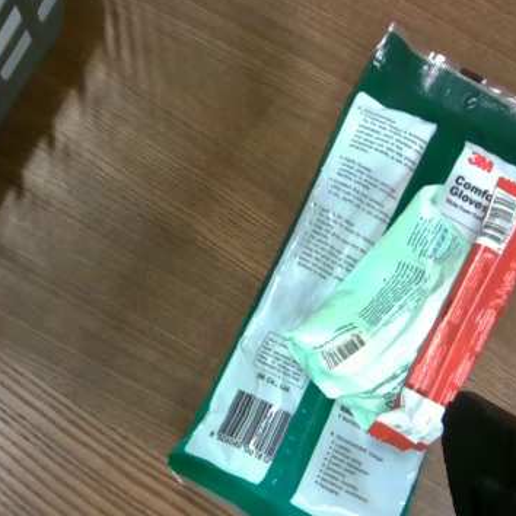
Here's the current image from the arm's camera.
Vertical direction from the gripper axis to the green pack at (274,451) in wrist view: down
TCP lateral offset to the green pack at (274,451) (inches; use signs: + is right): +1.8
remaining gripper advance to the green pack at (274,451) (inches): 4.8
